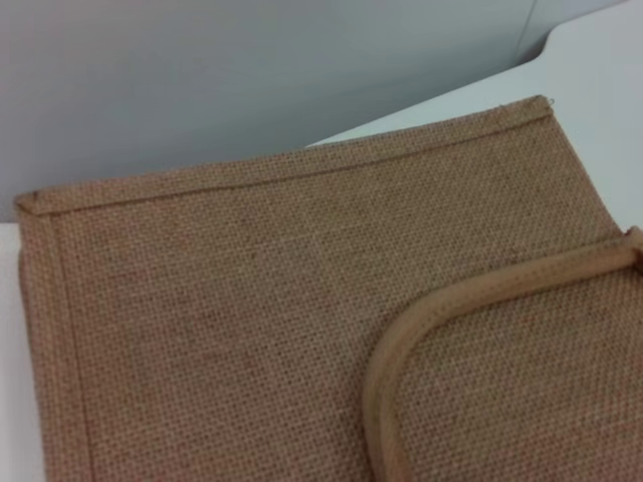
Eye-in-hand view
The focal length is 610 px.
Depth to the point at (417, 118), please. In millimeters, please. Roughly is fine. Its depth is about 359 millimeters.
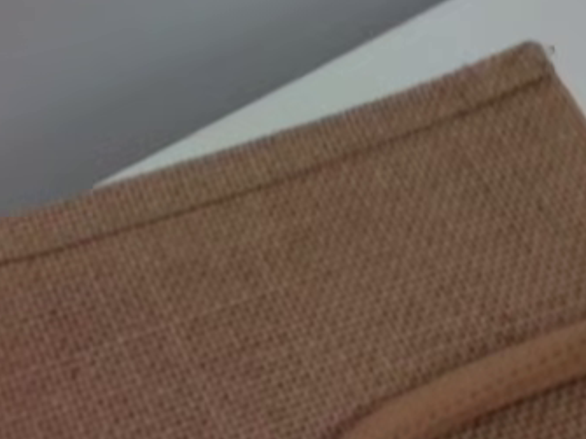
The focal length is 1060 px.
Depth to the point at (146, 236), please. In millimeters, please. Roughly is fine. Its depth is about 287 millimeters.
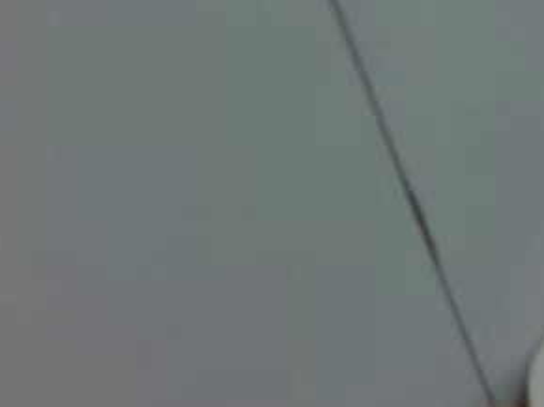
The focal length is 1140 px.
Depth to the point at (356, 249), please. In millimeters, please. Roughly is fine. Its depth is about 474 millimeters.
